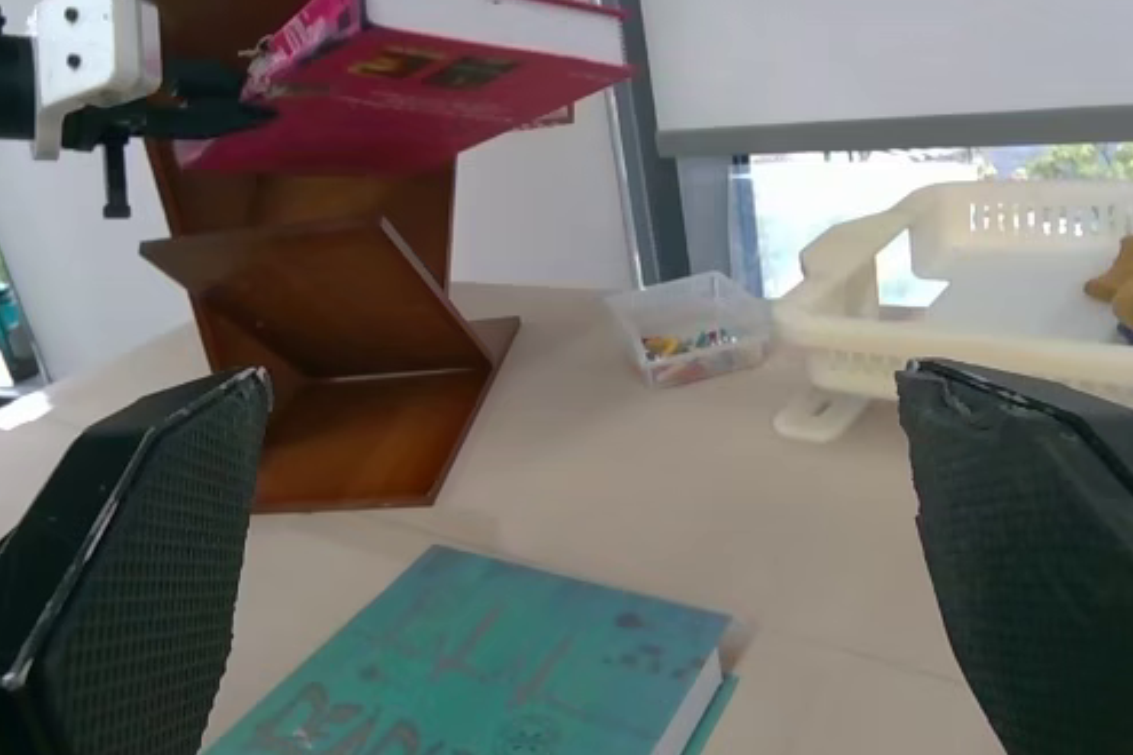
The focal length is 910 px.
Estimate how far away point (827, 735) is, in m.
0.33
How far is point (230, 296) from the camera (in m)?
0.61
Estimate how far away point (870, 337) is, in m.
0.47
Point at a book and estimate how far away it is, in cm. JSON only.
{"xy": [500, 703], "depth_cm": 34.5}
